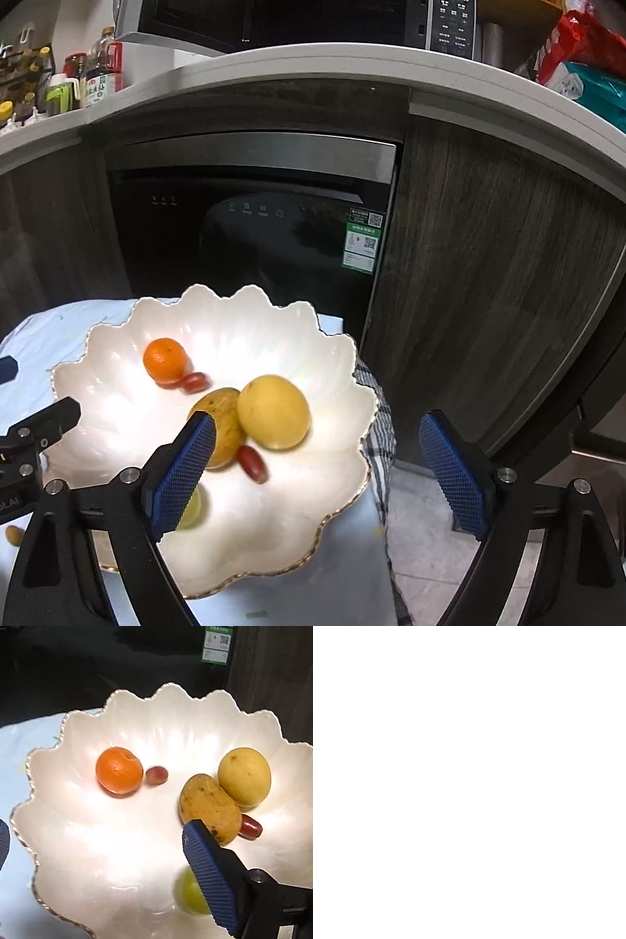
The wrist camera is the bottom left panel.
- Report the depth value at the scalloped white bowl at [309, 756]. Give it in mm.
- Maybe 242mm.
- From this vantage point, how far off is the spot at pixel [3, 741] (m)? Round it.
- Somewhere near 0.30m.
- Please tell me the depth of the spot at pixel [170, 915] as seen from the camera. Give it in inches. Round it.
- Somewhere near 8in.
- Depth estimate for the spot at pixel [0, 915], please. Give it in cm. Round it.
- Around 17cm.
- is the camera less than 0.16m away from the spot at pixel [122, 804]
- no
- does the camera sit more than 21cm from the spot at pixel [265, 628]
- yes
